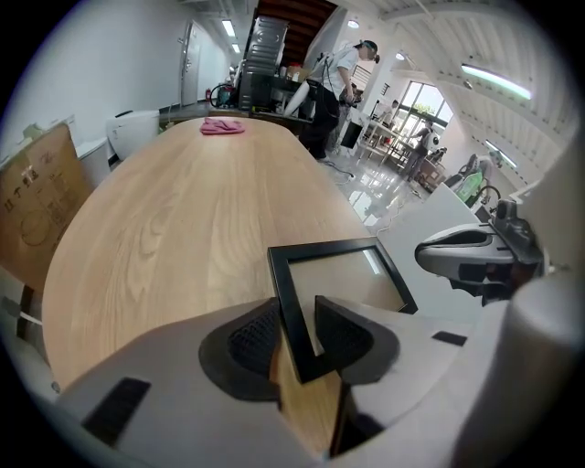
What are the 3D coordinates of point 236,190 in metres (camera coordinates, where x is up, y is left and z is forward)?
(0.057, 0.084, 0.184)

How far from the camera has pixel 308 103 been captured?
1883mm

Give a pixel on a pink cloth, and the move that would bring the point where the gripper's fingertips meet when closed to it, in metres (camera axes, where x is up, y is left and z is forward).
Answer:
(223,125), offset (0.390, 0.238, 0.239)

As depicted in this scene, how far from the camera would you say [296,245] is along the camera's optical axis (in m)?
0.127

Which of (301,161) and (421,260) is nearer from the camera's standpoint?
(421,260)

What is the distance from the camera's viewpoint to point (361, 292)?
12.0cm

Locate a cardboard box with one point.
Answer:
[41,201]

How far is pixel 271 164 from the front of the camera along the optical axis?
264 mm

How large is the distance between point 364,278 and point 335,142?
2406 mm

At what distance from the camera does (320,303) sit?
87 millimetres

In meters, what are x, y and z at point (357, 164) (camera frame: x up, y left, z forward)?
(1.078, -1.027, 2.023)

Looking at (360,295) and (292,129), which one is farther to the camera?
(292,129)

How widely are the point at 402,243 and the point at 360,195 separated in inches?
24.25

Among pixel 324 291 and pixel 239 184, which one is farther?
pixel 239 184

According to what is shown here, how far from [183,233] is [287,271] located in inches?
4.51

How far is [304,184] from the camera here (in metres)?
0.240

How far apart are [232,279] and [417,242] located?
1613mm

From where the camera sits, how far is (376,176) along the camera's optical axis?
6.270ft

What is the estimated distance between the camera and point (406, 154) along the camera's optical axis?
8.687ft
